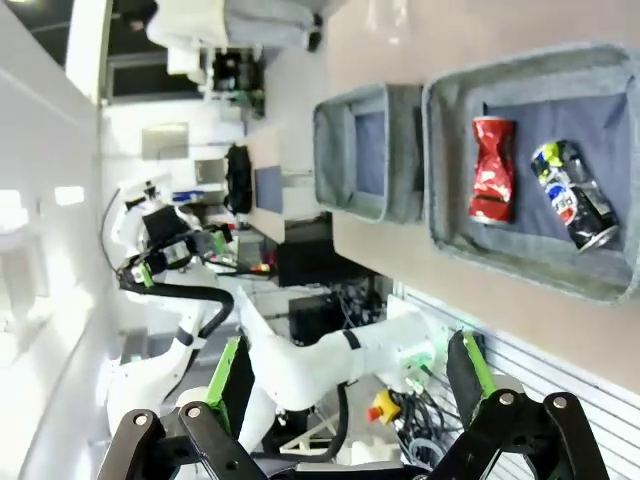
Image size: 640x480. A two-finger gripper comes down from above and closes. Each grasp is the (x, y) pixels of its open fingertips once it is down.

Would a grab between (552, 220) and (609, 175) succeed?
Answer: Yes

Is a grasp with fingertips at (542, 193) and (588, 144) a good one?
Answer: Yes

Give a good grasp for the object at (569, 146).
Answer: [[554, 221], [606, 173]]

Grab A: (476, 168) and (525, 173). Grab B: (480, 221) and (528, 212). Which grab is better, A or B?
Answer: A

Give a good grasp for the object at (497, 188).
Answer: [[474, 166], [527, 167]]

